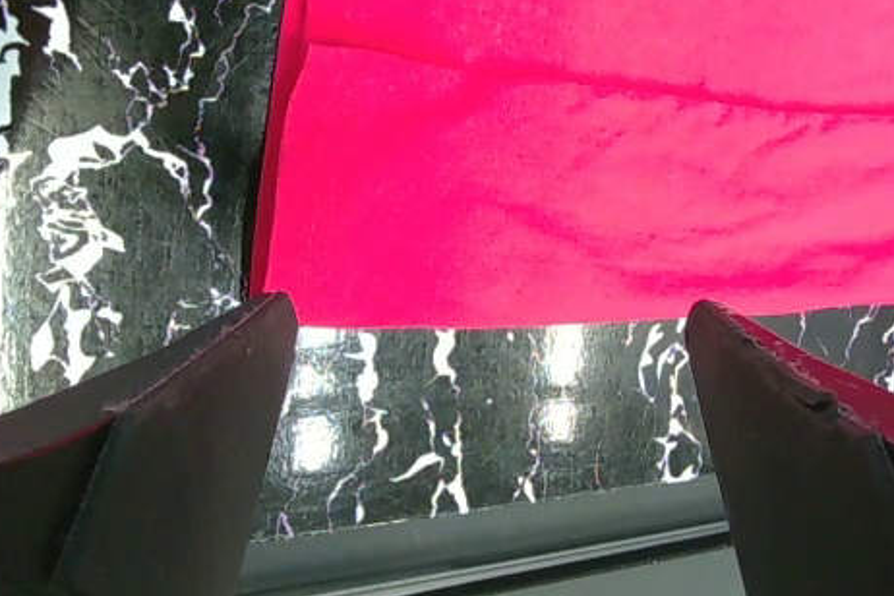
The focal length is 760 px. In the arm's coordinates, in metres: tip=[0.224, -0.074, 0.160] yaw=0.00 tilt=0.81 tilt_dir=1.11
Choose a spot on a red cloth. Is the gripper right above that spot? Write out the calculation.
Red cloth: pixel (653, 35)
Where the gripper would land: (327, 210)
Error right in the picture ≈ 0.145 m
Error up in the picture ≈ 0.071 m
Picture right, in the arm's axes = (cos(yaw), sin(yaw)) = (cos(0.00), sin(0.00)) = (1.000, 0.000)
Picture up, in the arm's axes = (-sin(yaw), cos(yaw)) = (0.000, 1.000)
Move = error right × picture right + error up × picture up = 0.145 × (1.000, 0.000) + 0.071 × (0.000, 1.000) = (0.145, 0.071) m
New position = tip + move = (0.224, -0.074) + (0.145, 0.071) = (0.369, -0.003) m
Length of the move = √(0.145² + 0.071²) = 0.161 m
Lined up (within 0.02 m)? 0.161 ≥ 0.02, so no
